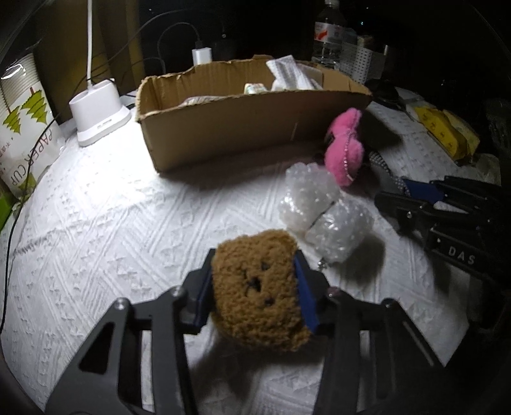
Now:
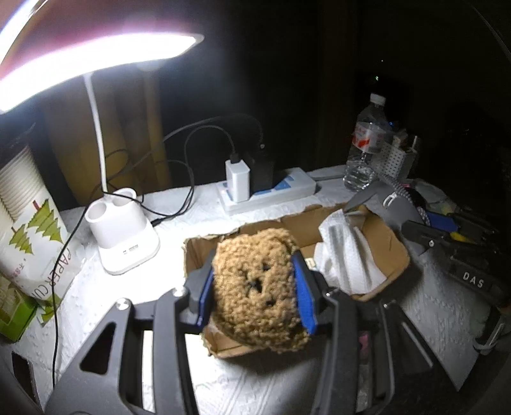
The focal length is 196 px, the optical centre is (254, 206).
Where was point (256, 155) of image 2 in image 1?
[219, 41]
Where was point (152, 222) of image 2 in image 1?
[128, 106]
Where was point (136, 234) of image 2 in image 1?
[112, 114]
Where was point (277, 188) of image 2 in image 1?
hidden
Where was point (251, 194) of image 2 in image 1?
hidden
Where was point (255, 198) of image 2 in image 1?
hidden
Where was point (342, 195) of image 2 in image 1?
hidden
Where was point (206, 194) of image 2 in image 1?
hidden
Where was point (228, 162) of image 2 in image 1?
[194, 49]
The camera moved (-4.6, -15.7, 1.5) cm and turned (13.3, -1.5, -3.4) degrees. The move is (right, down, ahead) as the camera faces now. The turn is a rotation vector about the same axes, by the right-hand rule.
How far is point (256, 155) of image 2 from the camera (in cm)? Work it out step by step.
Same point in image 1: (219, 41)
Lens distortion: too large to triangulate
Depth by eye ≈ 31.2 cm
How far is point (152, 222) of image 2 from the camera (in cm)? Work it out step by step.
Same point in image 1: (128, 106)
Lens distortion: too large to triangulate
Depth by eye ≈ 29.9 cm
